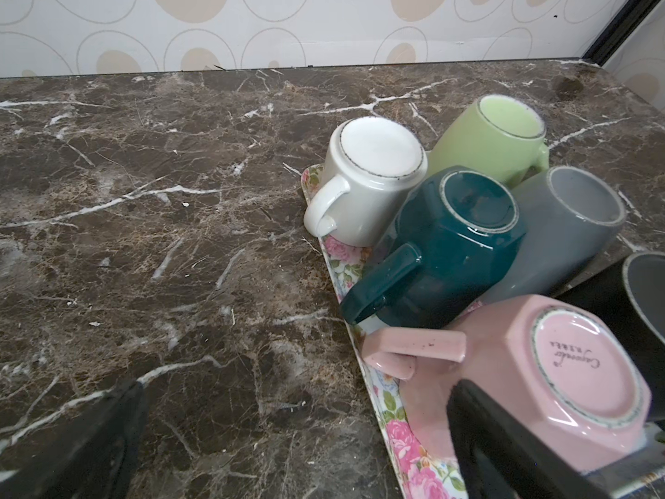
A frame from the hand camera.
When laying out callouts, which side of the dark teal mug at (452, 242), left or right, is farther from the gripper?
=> Right
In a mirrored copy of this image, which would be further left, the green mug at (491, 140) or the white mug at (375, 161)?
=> The green mug
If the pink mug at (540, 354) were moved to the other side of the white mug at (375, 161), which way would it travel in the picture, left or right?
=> Left
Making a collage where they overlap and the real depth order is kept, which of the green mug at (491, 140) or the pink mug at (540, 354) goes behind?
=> The green mug
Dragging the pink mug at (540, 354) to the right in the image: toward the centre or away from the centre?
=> Away from the centre
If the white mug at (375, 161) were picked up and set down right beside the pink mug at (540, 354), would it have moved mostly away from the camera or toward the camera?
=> Toward the camera
